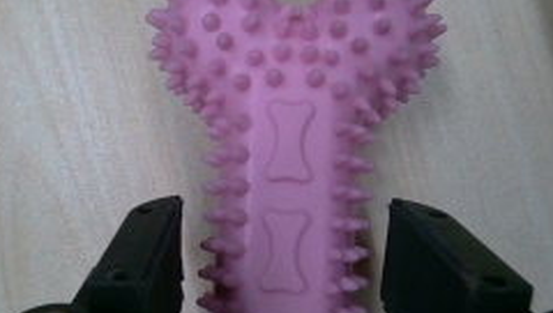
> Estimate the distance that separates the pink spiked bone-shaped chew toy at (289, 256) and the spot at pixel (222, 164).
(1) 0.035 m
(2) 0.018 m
(2) 0.018 m
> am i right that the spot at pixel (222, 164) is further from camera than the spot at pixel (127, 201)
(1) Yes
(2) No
(2) No
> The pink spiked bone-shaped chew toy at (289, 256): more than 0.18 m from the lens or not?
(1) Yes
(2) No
(2) No
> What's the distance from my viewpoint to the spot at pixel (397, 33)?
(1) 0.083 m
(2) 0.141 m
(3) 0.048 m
(1) 0.083 m
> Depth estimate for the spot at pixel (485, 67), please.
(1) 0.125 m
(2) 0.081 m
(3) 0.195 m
(1) 0.125 m
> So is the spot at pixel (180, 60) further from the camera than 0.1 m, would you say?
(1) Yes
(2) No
(2) No
